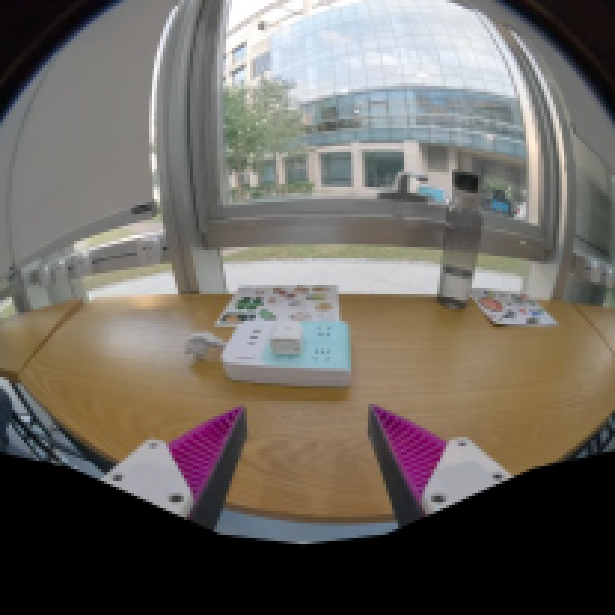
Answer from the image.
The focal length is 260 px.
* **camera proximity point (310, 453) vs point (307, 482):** Point (307, 482)
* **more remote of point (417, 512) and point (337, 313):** Point (337, 313)
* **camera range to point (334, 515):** 0.158m
